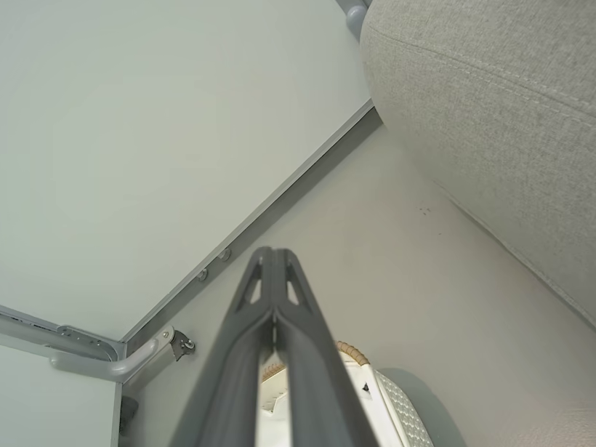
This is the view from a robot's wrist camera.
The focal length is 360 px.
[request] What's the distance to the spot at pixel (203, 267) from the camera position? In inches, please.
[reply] The camera is 34.2 in from the spot at pixel (203, 267).
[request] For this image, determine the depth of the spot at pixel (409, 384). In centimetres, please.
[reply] Looks like 49.6 cm.
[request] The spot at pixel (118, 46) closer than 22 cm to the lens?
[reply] No.
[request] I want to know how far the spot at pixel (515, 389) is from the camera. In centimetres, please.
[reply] 42.4 cm.
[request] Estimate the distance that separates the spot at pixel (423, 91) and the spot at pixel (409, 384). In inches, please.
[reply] ~15.0 in
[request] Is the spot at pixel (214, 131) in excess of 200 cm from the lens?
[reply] No.
